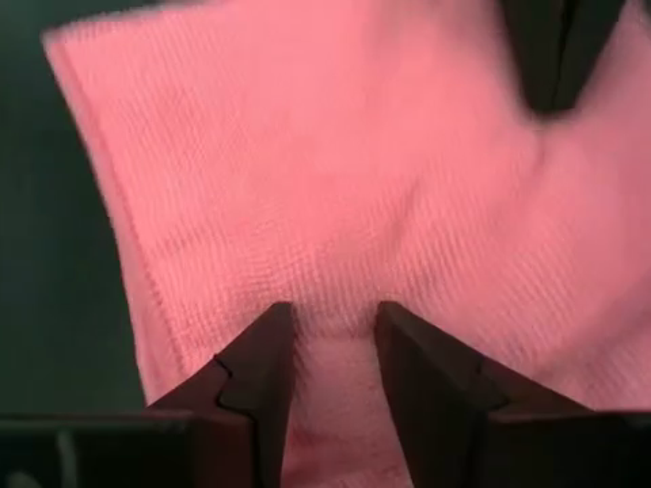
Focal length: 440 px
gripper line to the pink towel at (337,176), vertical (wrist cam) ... Up by 0.033 m.
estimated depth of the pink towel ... 0.119 m.
